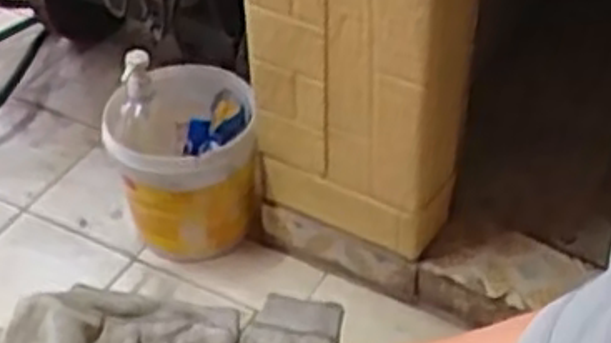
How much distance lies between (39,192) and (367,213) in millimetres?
503

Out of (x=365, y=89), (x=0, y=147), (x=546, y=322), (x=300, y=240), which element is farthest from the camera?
(x=0, y=147)

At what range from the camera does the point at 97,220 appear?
141.5cm

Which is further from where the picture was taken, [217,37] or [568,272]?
[217,37]

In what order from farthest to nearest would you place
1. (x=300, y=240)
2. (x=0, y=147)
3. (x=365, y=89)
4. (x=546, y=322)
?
(x=0, y=147) → (x=300, y=240) → (x=365, y=89) → (x=546, y=322)

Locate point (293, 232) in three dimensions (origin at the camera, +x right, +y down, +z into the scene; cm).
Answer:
(-1.5, 7.9, 134.1)

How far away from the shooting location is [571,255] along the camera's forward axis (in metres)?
1.220

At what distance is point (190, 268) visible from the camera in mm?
1343

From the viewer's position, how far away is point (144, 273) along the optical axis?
1.344 m

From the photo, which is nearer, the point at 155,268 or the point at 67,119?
the point at 155,268

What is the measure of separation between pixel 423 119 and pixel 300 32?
0.164m

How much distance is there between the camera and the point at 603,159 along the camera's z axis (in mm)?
1407

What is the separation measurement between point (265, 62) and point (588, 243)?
1.466ft

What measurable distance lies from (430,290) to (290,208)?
21.0 centimetres

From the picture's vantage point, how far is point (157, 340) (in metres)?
1.239

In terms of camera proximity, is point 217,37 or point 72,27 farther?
point 72,27

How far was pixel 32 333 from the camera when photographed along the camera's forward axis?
1.192 metres

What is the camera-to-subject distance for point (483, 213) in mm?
1325

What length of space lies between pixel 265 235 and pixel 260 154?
14.6cm

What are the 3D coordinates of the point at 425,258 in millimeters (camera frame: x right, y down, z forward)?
(144, 105, 1227)

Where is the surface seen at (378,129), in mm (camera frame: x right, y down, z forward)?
(81, -47, 1135)

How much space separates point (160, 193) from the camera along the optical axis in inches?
49.58

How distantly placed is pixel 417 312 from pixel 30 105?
71.9 cm
